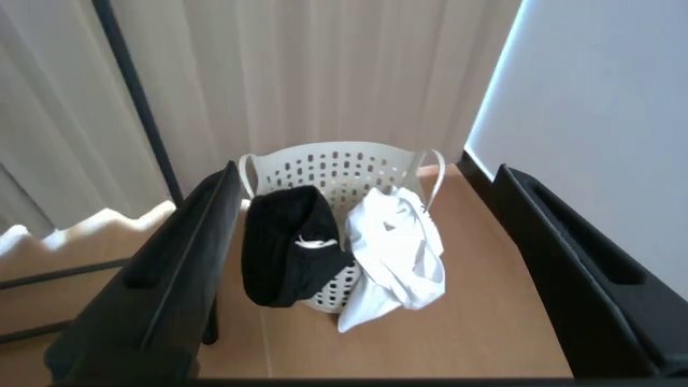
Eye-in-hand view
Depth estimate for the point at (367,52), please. 949 mm
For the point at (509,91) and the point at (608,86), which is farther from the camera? the point at (509,91)
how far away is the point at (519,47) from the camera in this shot 1004 mm
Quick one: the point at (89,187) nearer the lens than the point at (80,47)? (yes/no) no
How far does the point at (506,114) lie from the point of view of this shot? 1112 mm
